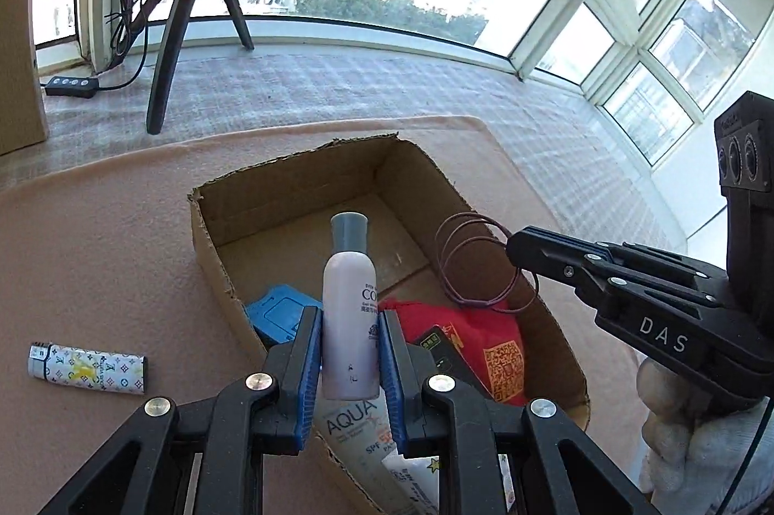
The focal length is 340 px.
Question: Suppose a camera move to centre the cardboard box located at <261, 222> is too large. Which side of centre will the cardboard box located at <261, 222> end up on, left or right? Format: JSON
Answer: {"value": "right"}

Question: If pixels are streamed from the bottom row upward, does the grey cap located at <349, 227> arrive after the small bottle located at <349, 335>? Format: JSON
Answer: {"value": "yes"}

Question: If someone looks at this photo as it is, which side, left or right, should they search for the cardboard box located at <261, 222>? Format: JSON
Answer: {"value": "left"}

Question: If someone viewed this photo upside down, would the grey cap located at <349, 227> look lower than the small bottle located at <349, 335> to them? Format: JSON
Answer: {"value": "yes"}

